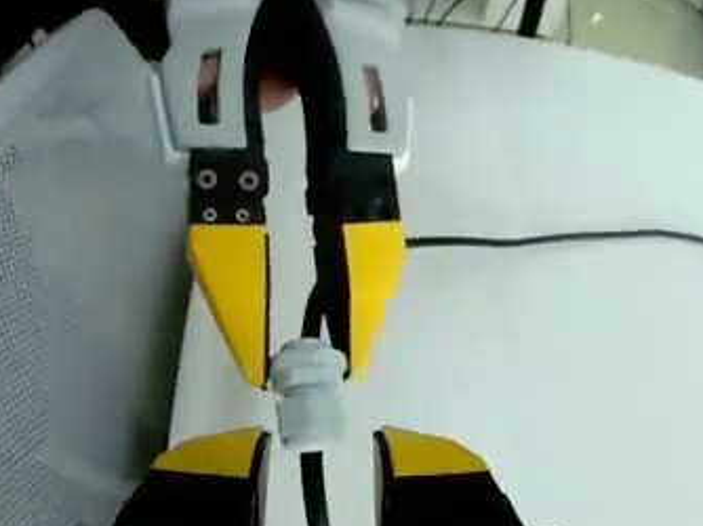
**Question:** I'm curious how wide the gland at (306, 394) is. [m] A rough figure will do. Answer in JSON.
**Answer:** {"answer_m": 0.02}

